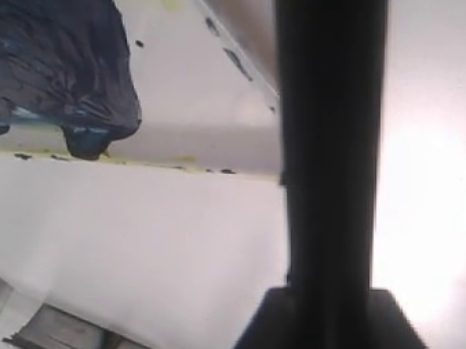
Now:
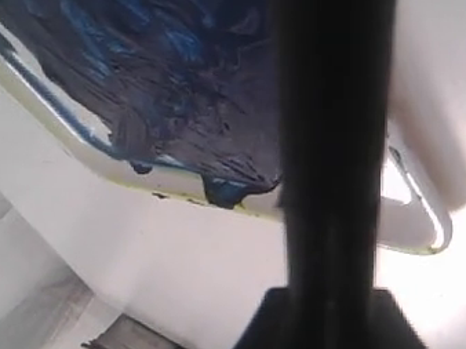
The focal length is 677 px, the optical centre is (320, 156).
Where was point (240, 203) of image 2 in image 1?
[105, 152]
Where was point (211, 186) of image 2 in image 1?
[73, 138]
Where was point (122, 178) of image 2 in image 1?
out of view
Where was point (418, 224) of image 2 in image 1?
hidden
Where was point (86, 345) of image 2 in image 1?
[7, 340]
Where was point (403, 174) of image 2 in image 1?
[246, 83]
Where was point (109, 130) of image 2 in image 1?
out of view
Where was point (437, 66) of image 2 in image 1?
out of view
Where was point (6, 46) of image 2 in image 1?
out of view
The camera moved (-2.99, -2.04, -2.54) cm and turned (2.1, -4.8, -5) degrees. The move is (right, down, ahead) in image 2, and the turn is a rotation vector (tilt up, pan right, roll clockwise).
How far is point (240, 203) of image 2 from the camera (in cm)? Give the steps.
Match in image 1: (105, 152)
Lens distortion: small
Without the rotation = (105, 152) rotated by (-2.1, 4.8, 5) degrees = (166, 161)
Shift in x = 166 - 240 = -74 px
Pixels from centre = 166 - 320 = -154 px
Depth = (focal length · move right - pixels from centre · move ahead) / shift = (677 · (-2.99) - (-154) · (-2.54)) / (-74) = (-2024.23 - 391.16) / (-74) = -2415.39 / (-74) = 32.6 cm
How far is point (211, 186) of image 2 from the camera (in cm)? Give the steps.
Match in image 1: (73, 138)
Lens distortion: small
Without the rotation = (73, 138) rotated by (-2.1, 4.8, 5) degrees = (137, 144)
Shift in x = 137 - 211 = -74 px
Pixels from centre = 137 - 320 = -183 px
Depth = (focal length · move right - pixels from centre · move ahead) / shift = (677 · (-2.99) - (-183) · (-2.54)) / (-74) = (-2024.23 - 464.82) / (-74) = -2489.05 / (-74) = 33.6 cm
